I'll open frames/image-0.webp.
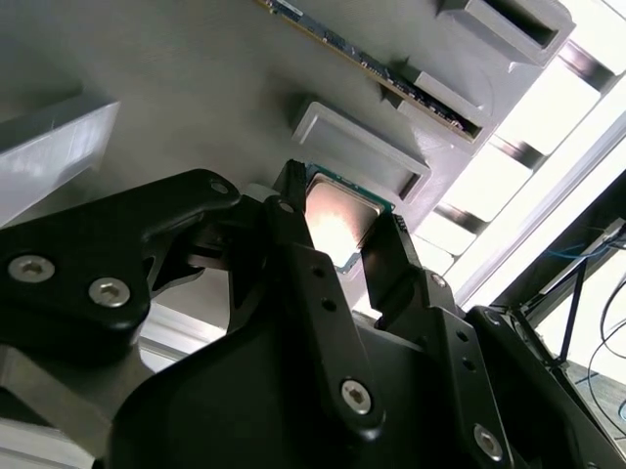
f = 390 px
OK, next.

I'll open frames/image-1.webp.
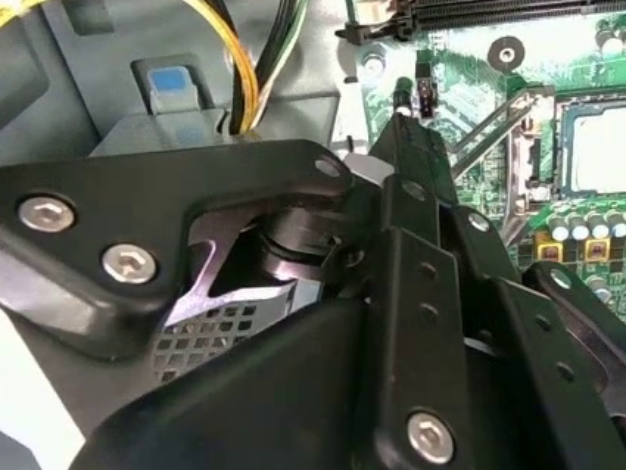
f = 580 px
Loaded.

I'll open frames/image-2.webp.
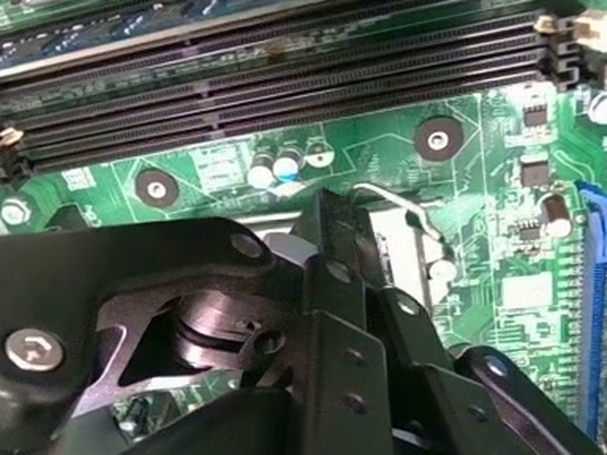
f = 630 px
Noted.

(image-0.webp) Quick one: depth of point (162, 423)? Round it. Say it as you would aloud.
five centimetres
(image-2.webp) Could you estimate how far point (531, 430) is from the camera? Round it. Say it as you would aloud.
eleven centimetres
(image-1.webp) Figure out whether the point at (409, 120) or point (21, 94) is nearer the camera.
the point at (409, 120)
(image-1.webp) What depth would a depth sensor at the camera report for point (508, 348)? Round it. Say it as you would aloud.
nine centimetres
